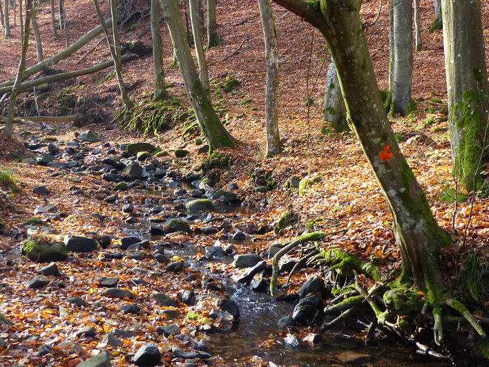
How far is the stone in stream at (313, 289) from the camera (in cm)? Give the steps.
Edges: (298, 291), (328, 291)
Physical span: about 40.4 cm
Span in pixels = 328 - 298 = 30 px
Focal length: about 550 px
Distance = focal length * physical span / span in pixels = 550 * 40.4 / 30 = 740.7 cm
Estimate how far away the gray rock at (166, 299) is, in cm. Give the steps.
Edges: (152, 293), (177, 306)
Physical span: about 37.6 cm
Span in pixels = sqrt((177 - 152)^2 + (306 - 293)^2) = 28 px
Distance = focal length * physical span / span in pixels = 550 * 37.6 / 28 = 738.6 cm
